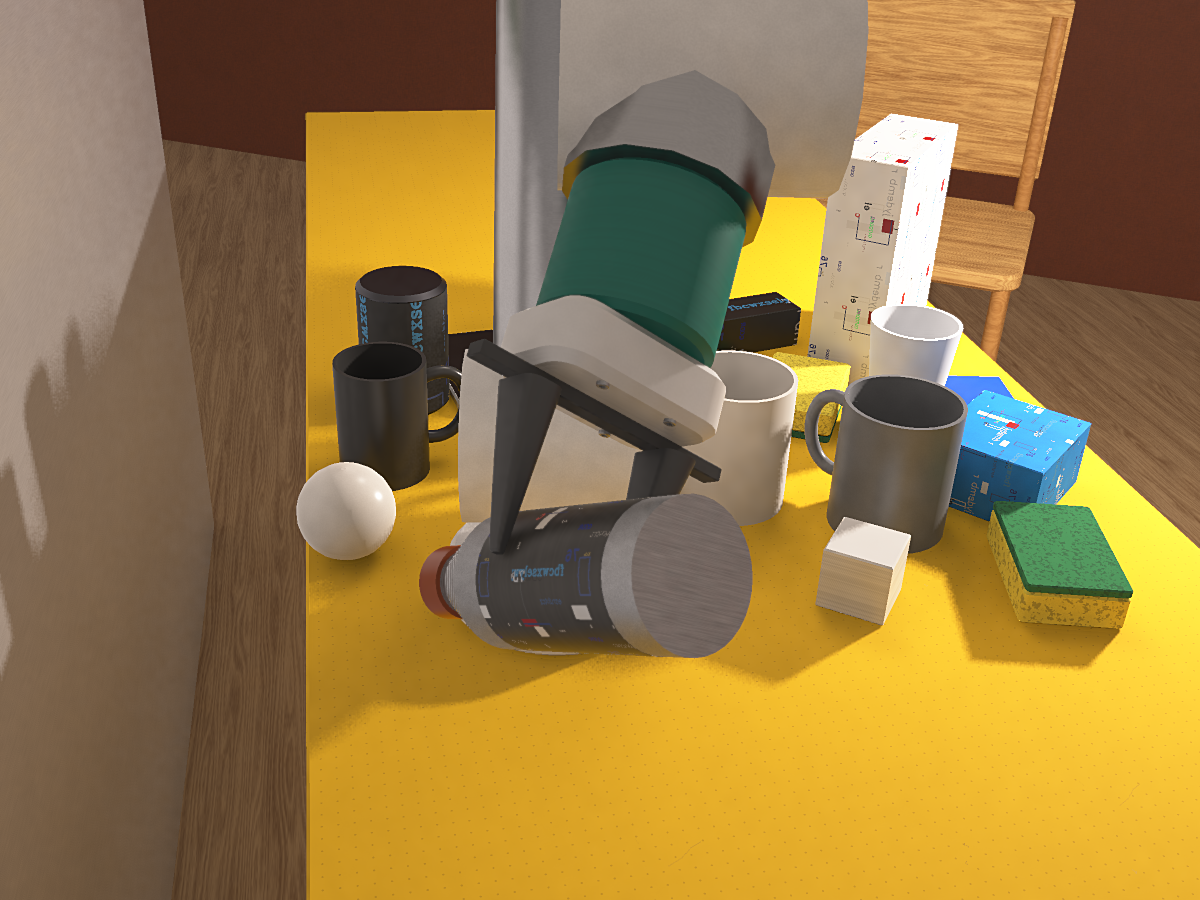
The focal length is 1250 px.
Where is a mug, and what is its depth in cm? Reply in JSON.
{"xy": [388, 410], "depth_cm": 91.0}
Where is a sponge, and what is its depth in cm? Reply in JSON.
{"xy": [1058, 565], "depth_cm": 83.3}
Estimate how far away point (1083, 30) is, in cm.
310.9
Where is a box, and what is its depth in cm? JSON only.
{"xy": [880, 234], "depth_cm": 105.7}
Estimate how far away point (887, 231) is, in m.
1.053
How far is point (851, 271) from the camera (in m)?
1.083
